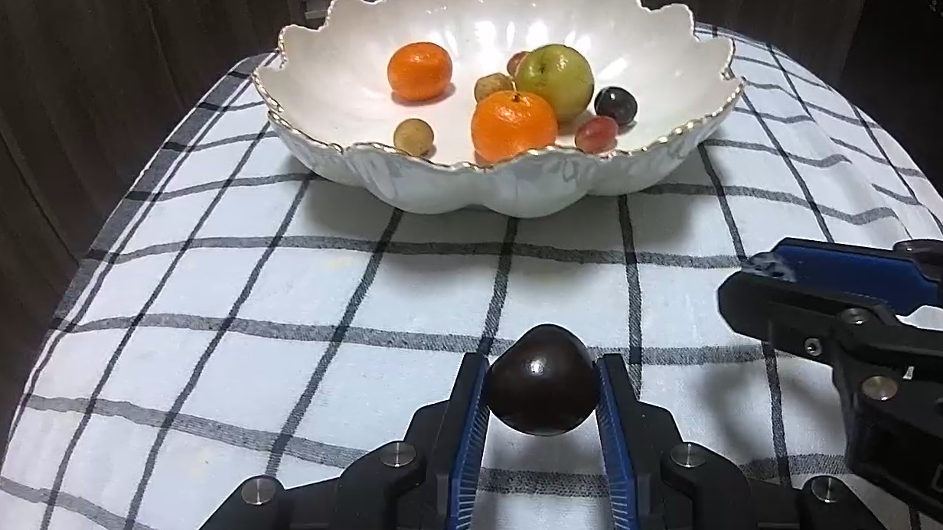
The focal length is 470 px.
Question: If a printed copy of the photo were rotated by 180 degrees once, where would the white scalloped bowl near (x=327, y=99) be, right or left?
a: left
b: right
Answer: b: right

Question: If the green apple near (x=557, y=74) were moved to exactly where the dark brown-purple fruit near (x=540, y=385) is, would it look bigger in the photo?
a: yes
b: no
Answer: a: yes

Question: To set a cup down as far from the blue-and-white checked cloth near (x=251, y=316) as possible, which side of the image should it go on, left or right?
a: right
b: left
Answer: a: right

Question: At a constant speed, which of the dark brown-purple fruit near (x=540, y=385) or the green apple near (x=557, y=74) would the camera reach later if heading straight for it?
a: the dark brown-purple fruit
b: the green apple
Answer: b: the green apple

